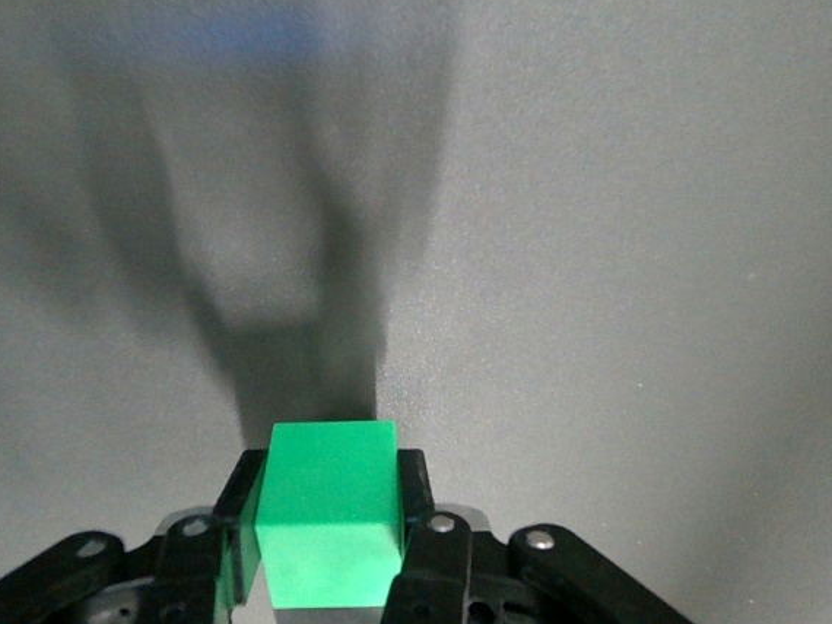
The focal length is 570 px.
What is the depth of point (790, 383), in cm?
19.6
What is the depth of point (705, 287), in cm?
17.0
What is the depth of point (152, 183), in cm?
13.6
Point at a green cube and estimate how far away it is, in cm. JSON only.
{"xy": [327, 523], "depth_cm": 13.2}
